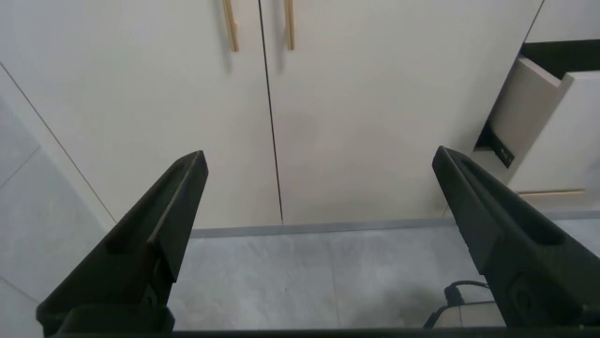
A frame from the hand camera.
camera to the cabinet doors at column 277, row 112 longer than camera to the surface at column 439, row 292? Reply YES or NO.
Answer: NO.
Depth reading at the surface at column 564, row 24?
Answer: 0.453m.
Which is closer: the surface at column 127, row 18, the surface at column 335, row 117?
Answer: The surface at column 127, row 18.
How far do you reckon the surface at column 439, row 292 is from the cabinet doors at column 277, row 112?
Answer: 0.584m.
